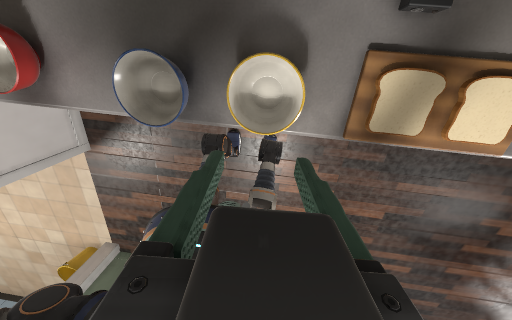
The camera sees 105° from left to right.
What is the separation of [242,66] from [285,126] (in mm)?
122

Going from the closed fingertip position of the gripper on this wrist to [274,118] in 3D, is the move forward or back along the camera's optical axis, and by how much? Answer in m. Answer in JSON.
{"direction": "forward", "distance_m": 0.221}

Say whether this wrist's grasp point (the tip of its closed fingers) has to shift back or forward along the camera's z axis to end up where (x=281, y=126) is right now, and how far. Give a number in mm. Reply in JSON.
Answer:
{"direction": "forward", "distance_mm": 189}

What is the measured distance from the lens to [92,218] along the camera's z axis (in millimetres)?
1911

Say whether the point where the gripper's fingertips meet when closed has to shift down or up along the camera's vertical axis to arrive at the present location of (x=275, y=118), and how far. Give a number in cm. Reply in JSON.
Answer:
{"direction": "up", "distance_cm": 8.4}

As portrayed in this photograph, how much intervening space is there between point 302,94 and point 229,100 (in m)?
0.12

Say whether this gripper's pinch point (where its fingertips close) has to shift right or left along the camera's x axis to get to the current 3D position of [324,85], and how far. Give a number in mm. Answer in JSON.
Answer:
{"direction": "right", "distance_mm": 127}

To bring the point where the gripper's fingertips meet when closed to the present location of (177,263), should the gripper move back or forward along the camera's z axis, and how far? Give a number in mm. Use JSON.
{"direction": "back", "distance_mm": 111}

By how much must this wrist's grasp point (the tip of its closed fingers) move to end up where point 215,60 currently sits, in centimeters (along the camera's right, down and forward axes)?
(-8.1, -19.3, 20.9)

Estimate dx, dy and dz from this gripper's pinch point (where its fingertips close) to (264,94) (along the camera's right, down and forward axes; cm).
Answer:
(1.4, -13.1, 21.8)

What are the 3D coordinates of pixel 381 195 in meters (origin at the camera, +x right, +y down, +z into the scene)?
(0.937, 0.265, 1.471)

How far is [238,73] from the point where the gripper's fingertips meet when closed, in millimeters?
225

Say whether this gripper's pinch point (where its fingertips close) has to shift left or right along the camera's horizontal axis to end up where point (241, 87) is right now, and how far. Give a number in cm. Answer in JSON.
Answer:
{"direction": "left", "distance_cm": 3.1}

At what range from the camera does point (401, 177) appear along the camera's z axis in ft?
4.58

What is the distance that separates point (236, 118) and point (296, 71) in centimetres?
12.5

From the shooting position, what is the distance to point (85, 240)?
81.12 inches

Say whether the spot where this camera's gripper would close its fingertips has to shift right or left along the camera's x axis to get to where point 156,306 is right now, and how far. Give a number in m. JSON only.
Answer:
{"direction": "left", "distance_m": 0.027}

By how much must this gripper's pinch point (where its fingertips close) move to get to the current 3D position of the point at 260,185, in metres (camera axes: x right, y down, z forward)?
(0.016, 0.103, 0.649)

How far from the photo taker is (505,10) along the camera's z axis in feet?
1.00

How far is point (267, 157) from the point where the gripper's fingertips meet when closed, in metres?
0.73
